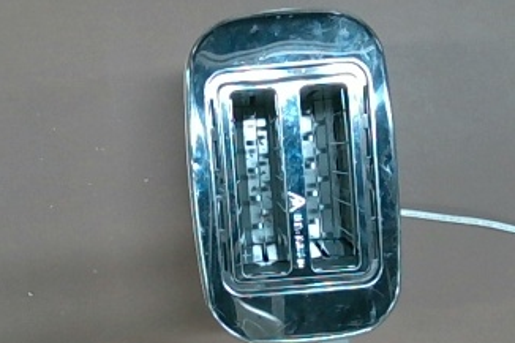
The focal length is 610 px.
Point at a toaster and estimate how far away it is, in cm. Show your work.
Position in the image: (288, 190)
Endpoints: (278, 11), (308, 340)
Size in the image = √((308 − 278)² + (340 − 11)²) = 330 px
True size ≈ 24.7 cm
Distance from the camera = focal length × true size / size in the image = 610 × 24.7 / 330 = 45.7 cm
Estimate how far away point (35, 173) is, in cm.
63.6
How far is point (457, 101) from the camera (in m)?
0.629
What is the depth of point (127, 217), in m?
0.639
